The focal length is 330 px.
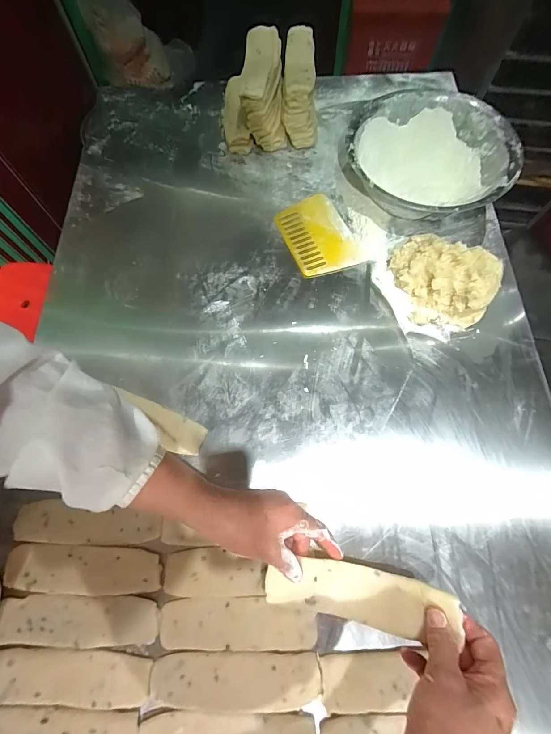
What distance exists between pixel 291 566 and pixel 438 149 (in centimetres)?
75.3

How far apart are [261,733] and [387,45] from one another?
80.15 inches

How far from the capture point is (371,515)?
447 millimetres

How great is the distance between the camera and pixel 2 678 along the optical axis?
0.379 meters

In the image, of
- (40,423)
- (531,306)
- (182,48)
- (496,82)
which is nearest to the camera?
(40,423)

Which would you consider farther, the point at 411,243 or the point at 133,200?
the point at 133,200

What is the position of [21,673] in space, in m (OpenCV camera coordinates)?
(-0.294, 0.355, 0.381)

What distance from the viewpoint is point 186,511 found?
304 mm

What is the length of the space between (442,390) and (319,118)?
0.620 m

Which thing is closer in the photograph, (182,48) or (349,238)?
(349,238)

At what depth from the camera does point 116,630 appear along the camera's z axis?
39.6 centimetres

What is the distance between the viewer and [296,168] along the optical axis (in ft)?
2.185

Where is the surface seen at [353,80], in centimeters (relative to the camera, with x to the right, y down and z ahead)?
(17.8, -65.2, 75.0)

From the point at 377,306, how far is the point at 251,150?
0.428 metres

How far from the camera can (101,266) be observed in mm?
602

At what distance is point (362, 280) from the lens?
566mm

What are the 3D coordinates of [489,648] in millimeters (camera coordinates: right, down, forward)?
(185, 243, 285)

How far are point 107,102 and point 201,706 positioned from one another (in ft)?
3.593

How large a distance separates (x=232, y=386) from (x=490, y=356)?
39.9 cm

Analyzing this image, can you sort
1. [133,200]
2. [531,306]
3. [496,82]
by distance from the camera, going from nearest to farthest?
[133,200] → [496,82] → [531,306]

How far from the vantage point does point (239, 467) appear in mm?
464

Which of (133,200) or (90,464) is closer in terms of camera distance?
(90,464)

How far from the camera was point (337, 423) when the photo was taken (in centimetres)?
48.0
